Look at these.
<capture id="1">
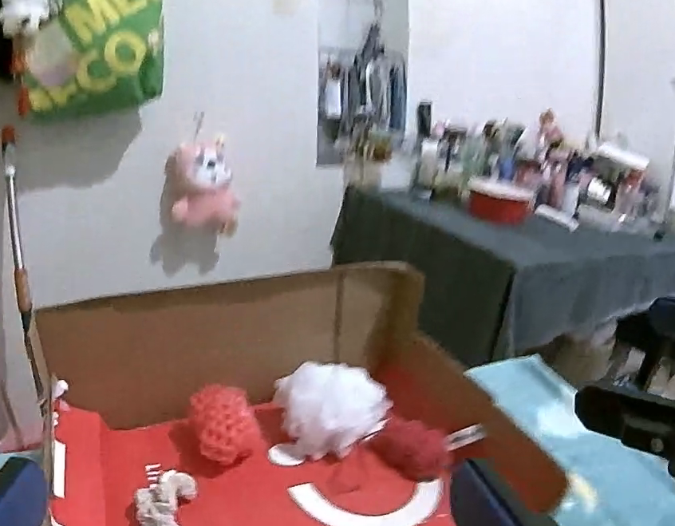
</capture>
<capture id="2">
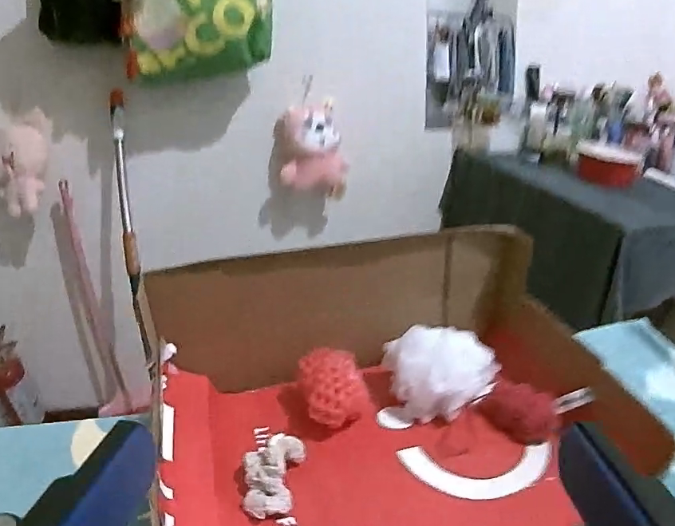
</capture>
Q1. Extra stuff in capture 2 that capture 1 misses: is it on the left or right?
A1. Left

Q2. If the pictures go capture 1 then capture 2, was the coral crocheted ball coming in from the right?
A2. No

